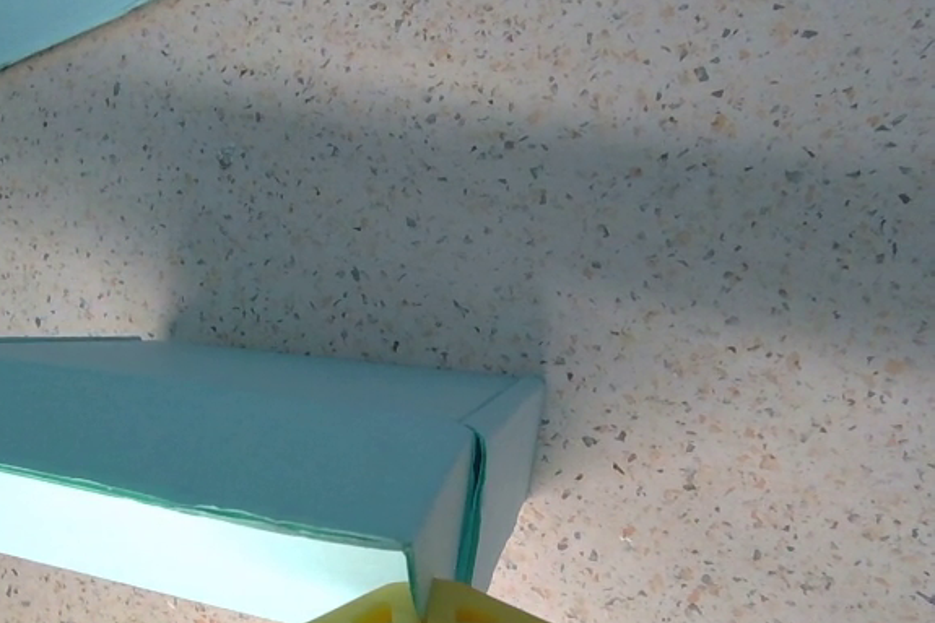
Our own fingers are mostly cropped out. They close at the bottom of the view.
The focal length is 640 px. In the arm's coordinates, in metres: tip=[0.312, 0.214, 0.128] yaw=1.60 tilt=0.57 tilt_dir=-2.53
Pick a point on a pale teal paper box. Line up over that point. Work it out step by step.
Pale teal paper box: pixel (260, 483)
Spot straight below the gripper: (546, 490)
Gap right in the image ≈ -0.024 m
Gap up in the image ≈ 0.020 m
Image right, in the arm's axes = (cos(yaw), sin(yaw)) = (cos(1.60), sin(1.60)) = (-0.029, 1.000)
Image up, in the arm's axes = (-sin(yaw), cos(yaw)) = (-1.000, -0.029)
Move = gap right × image right + gap up × image up = -0.024 × (-0.029, 1.000) + 0.020 × (-1.000, -0.029) = (-0.019, -0.025) m
Goal = tip + move = (0.312, 0.214) + (-0.019, -0.025) = (0.293, 0.189) m
Distance to move = √((-0.019)² + (-0.025)²) = 0.031 m
Already lined up (within 0.02 m)? 0.031 ≥ 0.02, so no
